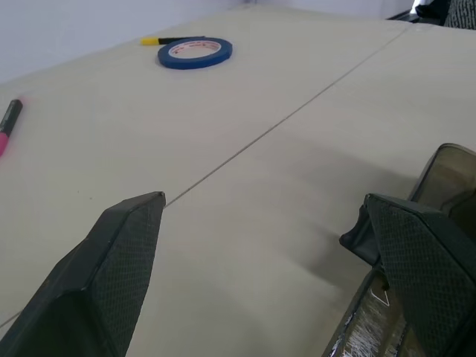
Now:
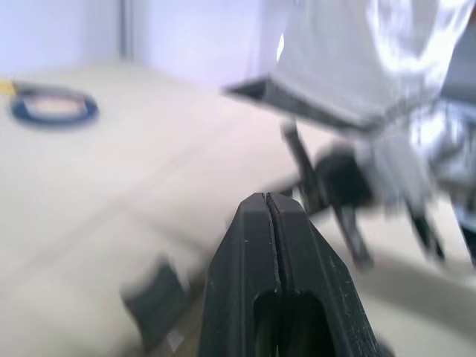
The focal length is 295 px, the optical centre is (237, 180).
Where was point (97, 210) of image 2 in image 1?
[242, 137]
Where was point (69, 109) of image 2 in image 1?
[206, 52]
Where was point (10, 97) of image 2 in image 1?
[156, 49]
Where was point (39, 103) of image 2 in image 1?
[180, 50]
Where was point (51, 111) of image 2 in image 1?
[191, 56]
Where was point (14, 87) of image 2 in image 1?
[159, 40]
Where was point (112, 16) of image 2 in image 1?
out of view
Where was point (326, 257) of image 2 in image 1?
on the gripper
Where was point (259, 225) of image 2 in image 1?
on the gripper
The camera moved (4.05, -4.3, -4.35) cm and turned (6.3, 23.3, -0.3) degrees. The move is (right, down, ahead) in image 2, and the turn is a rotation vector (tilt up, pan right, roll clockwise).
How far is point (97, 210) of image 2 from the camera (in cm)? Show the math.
In image 1: (242, 137)
Lens distortion: small
Without the rotation = (242, 137) rotated by (-6.3, -23.3, 0.3) degrees = (116, 168)
Parallax in y = 168 − 210 = -42 px
Pixels from centre = 168 − 180 = -12 px
Depth = (focal length × move down − pixels from centre × move ahead) ÷ parallax = (295 × (-4.3) − (-12) × (-4.35)) ÷ (-42) = (-1268.5 − 52.2) ÷ (-42) = -1320.7 ÷ (-42) = 31.4 cm
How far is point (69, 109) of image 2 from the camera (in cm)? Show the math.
In image 1: (206, 52)
Lens distortion: small
Without the rotation = (206, 52) rotated by (-6.3, -23.3, 0.3) degrees = (77, 74)
Parallax in y = 74 − 109 = -35 px
Pixels from centre = 74 − 180 = -106 px
Depth = (focal length × move down − pixels from centre × move ahead) ÷ parallax = (295 × (-4.3) − (-106) × (-4.35)) ÷ (-35) = (-1268.5 − 461.1) ÷ (-35) = -1729.6 ÷ (-35) = 49.4 cm
